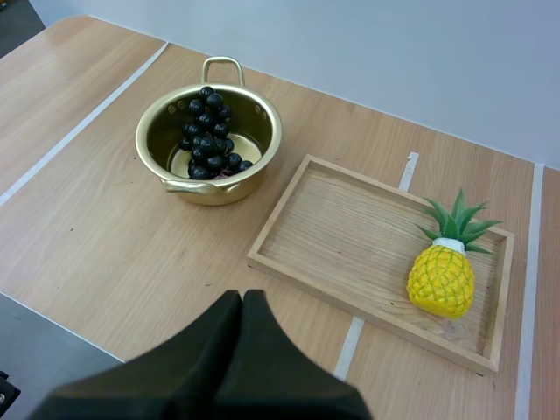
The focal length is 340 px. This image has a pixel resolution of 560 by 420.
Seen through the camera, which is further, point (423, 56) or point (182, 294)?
point (423, 56)

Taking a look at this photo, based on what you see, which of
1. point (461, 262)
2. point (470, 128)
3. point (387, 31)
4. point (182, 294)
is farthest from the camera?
point (470, 128)

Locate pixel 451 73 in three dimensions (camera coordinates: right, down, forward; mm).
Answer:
(214, -177, 428)

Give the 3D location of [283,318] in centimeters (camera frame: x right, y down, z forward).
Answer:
(0.1, 11.0, 35.2)

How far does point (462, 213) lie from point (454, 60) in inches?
7.96

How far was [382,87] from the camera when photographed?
0.485m

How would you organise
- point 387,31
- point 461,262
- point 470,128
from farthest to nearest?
1. point 470,128
2. point 387,31
3. point 461,262

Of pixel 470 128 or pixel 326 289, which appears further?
pixel 470 128

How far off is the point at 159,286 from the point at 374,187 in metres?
0.275

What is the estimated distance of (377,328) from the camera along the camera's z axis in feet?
1.147

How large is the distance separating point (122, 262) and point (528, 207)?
0.500m

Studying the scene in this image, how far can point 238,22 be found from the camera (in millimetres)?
503

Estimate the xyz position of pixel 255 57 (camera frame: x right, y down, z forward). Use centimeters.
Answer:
(-4.3, -24.8, 54.1)

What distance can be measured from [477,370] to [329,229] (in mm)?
202

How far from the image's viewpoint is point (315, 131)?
19.40 inches

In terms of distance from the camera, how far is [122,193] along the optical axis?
42.7 centimetres

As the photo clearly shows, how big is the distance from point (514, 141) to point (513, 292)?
0.708 ft

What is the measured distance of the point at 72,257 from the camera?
380 mm

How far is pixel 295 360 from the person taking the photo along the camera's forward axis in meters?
0.070

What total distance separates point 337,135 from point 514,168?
0.247 metres

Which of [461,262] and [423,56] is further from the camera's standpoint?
[423,56]

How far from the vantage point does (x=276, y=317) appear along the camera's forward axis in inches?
13.90

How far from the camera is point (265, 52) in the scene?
526mm
